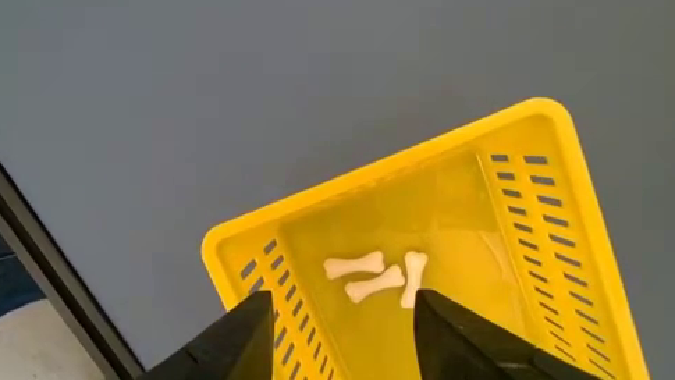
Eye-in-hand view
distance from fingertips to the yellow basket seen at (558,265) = 8.8 centimetres
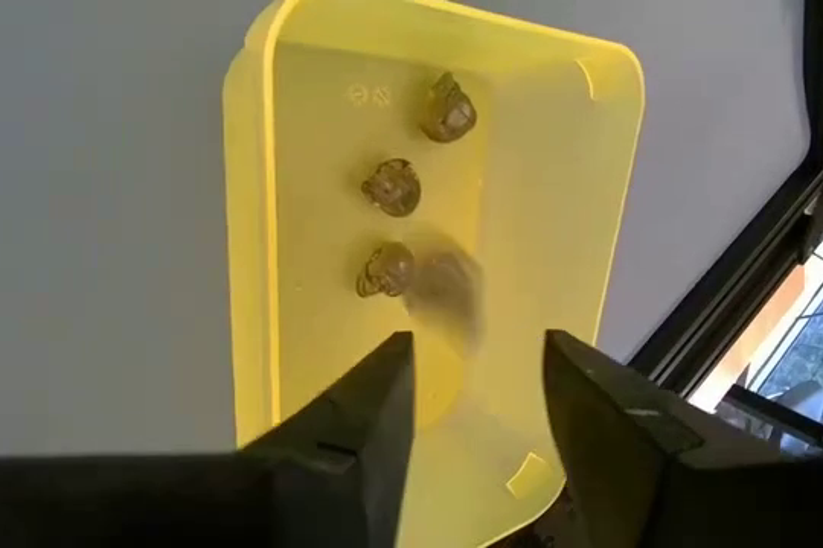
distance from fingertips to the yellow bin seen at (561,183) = 10.2 centimetres
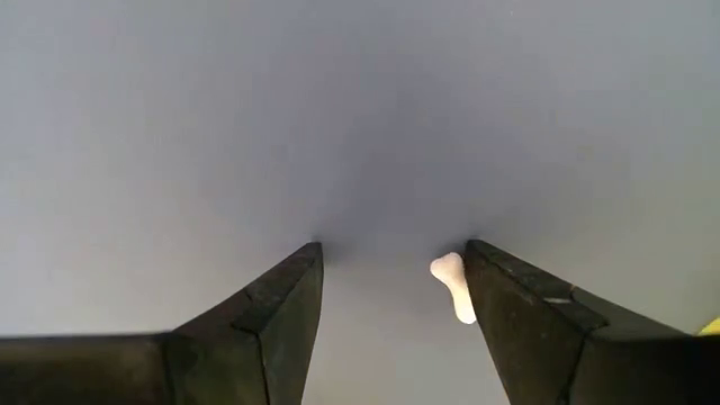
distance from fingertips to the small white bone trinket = 2.0 centimetres
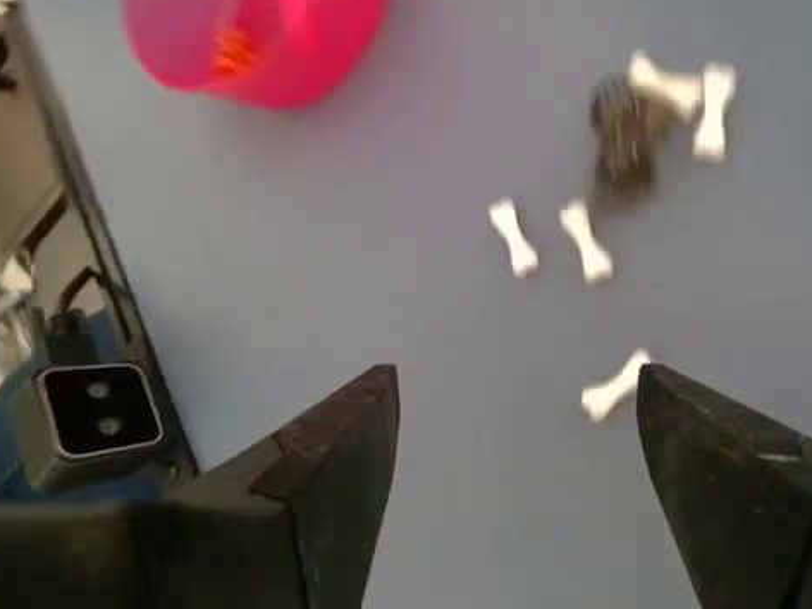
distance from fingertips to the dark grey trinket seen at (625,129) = 10.1 centimetres
